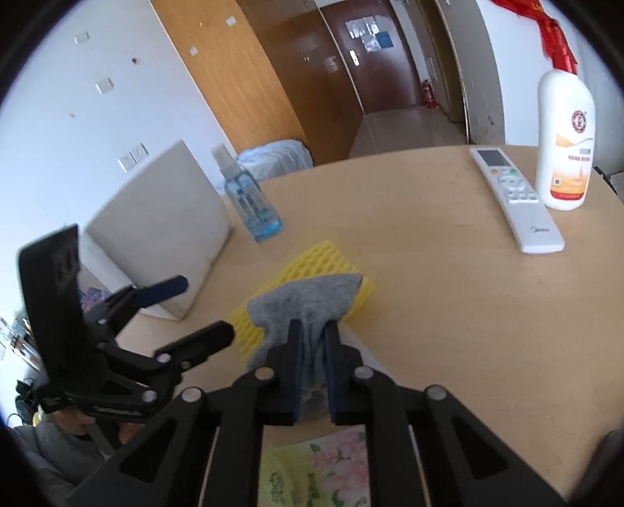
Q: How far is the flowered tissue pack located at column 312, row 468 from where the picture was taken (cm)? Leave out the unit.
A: 8.7
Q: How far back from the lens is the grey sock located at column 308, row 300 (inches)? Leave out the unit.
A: 5.2
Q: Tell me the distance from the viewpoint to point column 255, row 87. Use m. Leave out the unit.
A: 1.191
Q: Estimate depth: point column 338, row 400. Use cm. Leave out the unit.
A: 6.8
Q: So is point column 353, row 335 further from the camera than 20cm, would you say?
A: Nope.
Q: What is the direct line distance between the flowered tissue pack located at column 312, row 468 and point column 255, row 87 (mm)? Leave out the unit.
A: 1706
